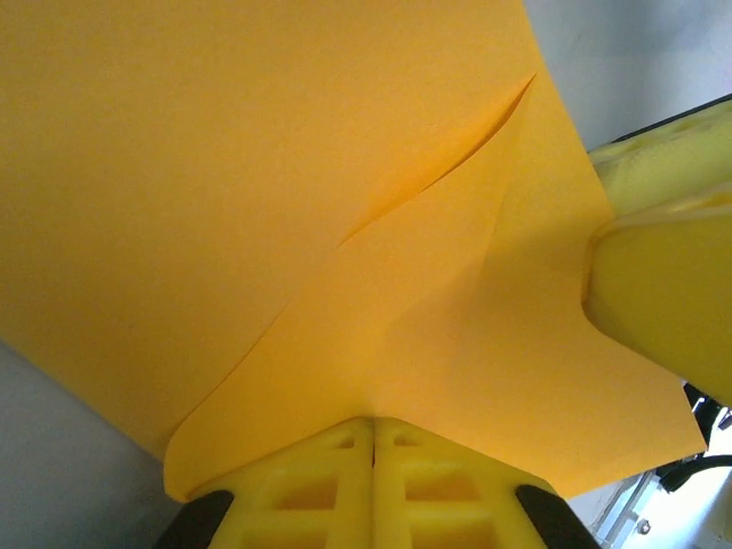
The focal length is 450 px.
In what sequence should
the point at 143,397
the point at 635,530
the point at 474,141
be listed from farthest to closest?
the point at 635,530
the point at 474,141
the point at 143,397

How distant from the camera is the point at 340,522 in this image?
0.057m

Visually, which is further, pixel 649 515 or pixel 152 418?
pixel 649 515

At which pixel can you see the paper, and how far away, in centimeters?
(286, 195), 6.5 centimeters

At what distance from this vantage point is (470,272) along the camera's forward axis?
3.77 inches

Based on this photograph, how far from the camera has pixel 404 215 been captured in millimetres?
82

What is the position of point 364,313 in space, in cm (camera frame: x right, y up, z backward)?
(0.0, -0.7, -8.0)

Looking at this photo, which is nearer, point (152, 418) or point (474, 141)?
point (152, 418)

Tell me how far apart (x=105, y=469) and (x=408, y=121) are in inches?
2.77

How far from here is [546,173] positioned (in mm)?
96

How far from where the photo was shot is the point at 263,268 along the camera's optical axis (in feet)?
0.215

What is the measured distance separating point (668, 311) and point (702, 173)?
51mm

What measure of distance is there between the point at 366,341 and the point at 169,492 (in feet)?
0.128

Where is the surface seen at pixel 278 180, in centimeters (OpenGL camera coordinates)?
(-1.2, 1.3, -6.3)

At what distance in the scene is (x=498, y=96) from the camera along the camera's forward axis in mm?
89

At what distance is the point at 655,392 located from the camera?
0.358ft

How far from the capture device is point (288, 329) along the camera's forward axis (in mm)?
71

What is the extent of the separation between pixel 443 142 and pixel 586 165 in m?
0.035
